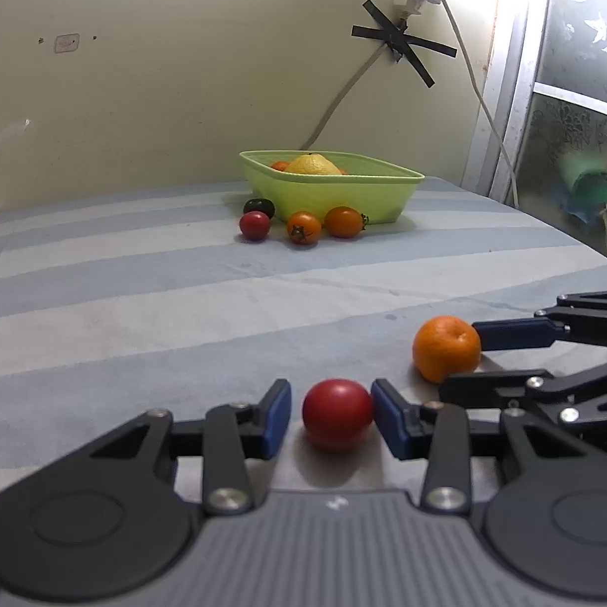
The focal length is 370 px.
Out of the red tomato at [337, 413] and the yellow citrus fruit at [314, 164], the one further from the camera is the yellow citrus fruit.
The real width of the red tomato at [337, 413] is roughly 28 millimeters.
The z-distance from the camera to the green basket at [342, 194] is 338 millimeters.
